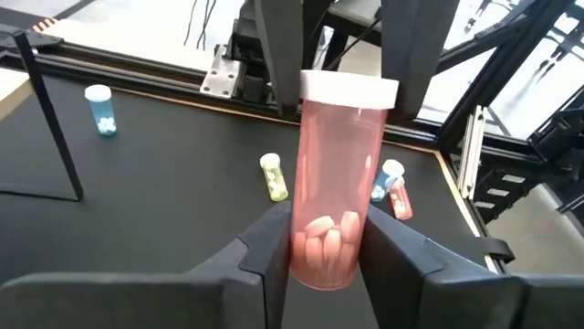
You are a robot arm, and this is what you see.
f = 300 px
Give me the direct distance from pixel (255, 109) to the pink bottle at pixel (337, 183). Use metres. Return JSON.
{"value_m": 0.426}
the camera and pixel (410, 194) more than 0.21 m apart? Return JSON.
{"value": true}
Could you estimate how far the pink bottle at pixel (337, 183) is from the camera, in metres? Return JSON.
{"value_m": 0.080}
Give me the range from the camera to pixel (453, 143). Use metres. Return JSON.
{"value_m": 0.532}
